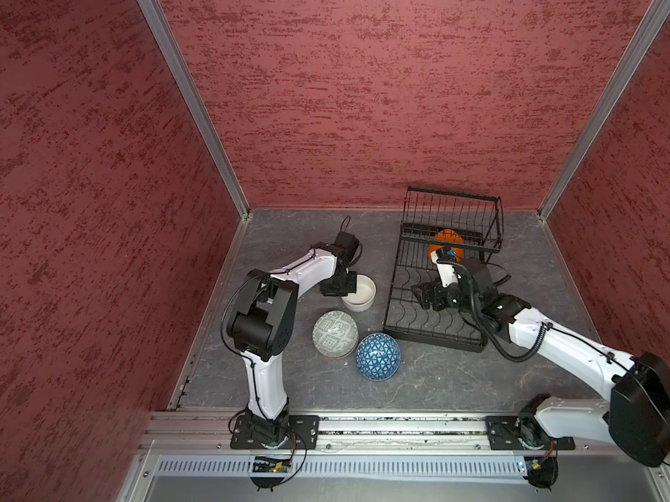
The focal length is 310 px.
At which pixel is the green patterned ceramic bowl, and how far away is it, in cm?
(336, 334), 87.0 cm
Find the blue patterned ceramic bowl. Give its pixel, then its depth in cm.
(378, 356), 84.5 cm
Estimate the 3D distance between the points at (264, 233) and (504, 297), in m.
0.878
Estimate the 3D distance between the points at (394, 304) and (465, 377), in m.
0.284
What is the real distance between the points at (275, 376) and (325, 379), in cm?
26.5
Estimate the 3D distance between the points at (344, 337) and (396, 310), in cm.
18.9
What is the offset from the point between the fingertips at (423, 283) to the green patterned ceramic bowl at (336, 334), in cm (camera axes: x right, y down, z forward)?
-23.9, 14.4, 2.9
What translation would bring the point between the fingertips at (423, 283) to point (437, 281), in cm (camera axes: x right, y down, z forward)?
2.2, -1.7, -8.0
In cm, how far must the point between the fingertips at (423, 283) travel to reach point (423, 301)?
9.8
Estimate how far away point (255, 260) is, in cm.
108.5
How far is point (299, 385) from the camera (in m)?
0.823
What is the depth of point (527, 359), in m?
0.515
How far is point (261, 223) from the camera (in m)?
1.201
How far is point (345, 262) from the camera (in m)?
0.764
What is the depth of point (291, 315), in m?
0.541
